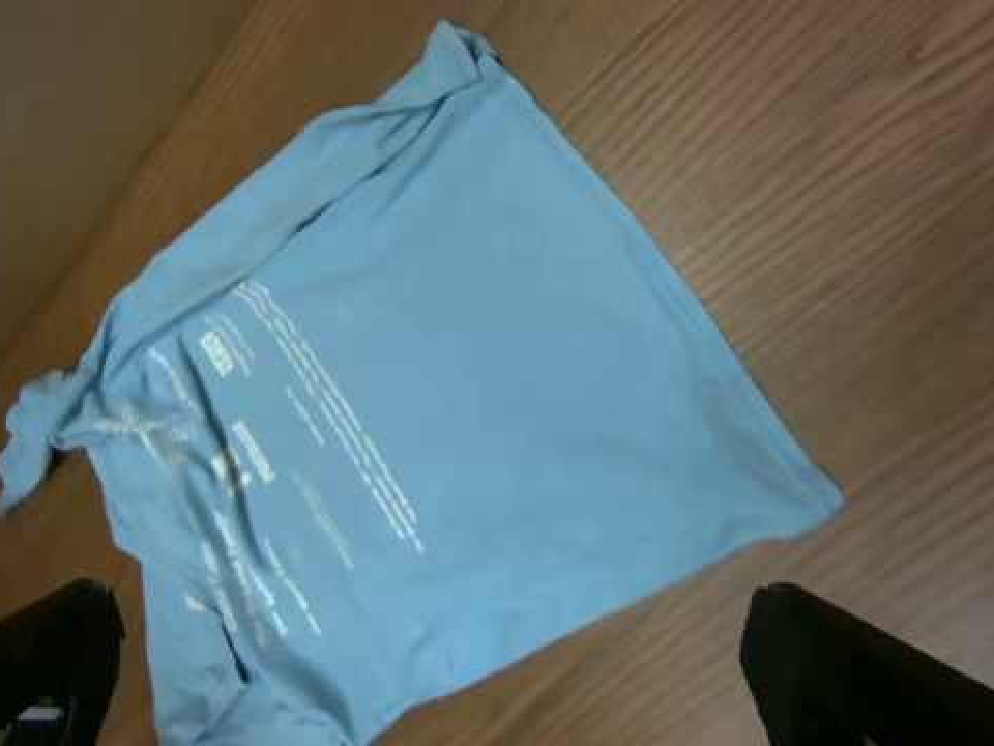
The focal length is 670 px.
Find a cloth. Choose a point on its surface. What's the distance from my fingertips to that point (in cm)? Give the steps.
Where the fingertips would meet: at (429, 617), depth ≈ 9.5 cm
Cloth: at (411, 407), depth ≈ 49.4 cm
Ahead = object depth - fingertip depth = 49.4 - 9.5 = 39.9 cm
Right of the fingertips ≈ -1.5 cm
Down from the fingertips ≈ -0.8 cm
Total distance = √(ahead² + right² + down²) = √(39.9² + (-1.5)² + (-0.8)²) = 39.9 cm
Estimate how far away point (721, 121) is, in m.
0.40
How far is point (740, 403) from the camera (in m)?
0.40
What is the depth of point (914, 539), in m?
0.37
